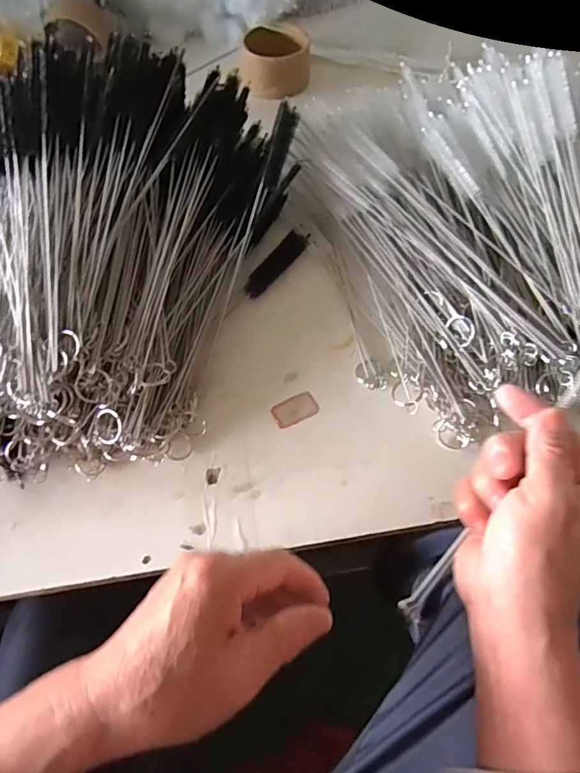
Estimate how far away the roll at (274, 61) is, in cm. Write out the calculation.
Edges: (274, 24), (274, 99)
True span ≈ 9.4 cm
Apparent span = 99 - 24 = 75 px
Focal length ≈ 500 px
Distance from the camera = focal length * true span / apparent span = 500 * 9.4 / 75 = 62.7 cm
